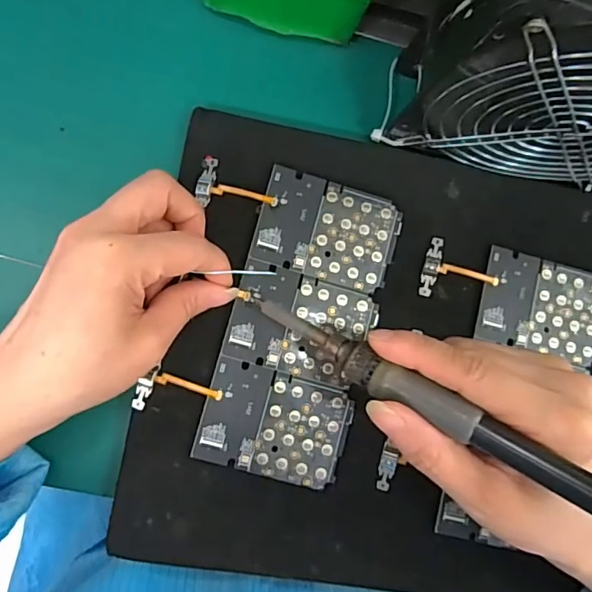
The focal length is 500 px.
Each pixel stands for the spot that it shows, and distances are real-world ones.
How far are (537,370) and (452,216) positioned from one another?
118mm

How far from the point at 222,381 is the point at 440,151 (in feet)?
0.600

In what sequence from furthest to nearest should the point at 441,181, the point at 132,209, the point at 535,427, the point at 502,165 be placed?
the point at 441,181 > the point at 502,165 > the point at 132,209 > the point at 535,427

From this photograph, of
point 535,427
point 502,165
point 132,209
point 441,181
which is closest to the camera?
point 535,427

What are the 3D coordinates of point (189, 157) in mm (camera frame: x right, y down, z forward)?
(-62, -80, 280)

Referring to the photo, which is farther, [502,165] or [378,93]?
[378,93]

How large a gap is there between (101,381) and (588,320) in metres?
0.277

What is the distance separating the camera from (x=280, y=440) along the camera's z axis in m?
0.278

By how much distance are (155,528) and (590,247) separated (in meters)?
0.304

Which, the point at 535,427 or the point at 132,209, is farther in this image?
the point at 132,209

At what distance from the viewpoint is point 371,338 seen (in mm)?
226

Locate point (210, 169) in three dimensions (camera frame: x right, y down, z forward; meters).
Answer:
(-0.049, -0.073, 0.279)

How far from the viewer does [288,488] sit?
0.279 meters

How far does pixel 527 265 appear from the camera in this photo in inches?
12.08

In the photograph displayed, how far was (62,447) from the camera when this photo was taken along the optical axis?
0.267 metres

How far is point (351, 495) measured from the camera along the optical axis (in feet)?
0.942

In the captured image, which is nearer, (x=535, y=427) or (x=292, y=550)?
(x=535, y=427)

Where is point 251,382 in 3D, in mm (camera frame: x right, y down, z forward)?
(-26, 47, 277)

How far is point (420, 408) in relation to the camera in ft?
0.709

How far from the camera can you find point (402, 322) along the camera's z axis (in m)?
0.293

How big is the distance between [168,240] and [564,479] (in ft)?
0.597

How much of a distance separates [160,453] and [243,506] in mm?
53

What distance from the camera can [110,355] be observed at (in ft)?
0.693
